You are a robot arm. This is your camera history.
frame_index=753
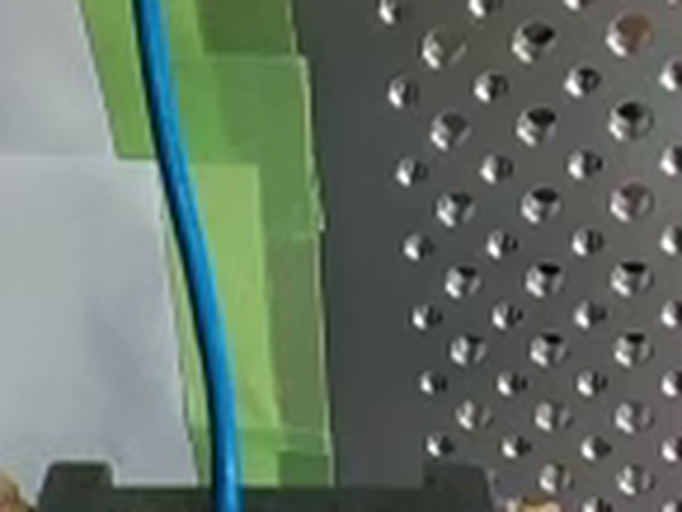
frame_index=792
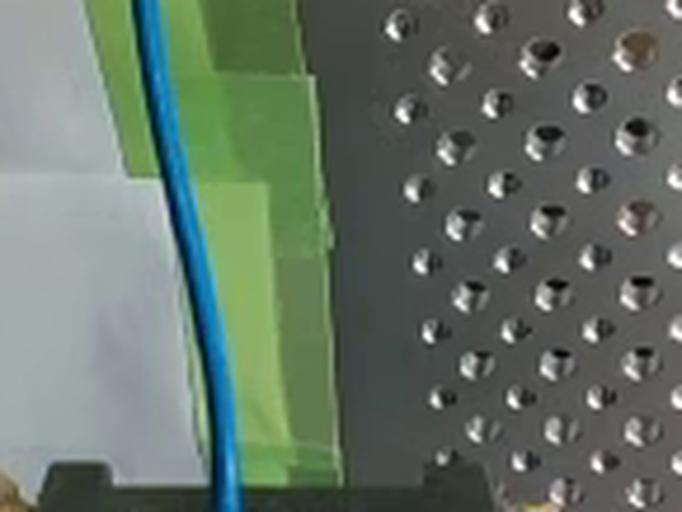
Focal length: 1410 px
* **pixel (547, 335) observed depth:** 14.1 inches
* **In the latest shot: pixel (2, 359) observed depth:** 15.8 inches
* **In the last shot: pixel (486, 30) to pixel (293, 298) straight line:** 3.4 inches
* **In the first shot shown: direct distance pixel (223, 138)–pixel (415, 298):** 2.5 inches
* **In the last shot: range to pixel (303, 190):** 13.8 inches
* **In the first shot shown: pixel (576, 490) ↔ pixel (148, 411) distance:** 4.7 inches
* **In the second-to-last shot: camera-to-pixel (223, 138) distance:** 13.7 inches
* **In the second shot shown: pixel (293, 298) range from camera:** 14.4 inches
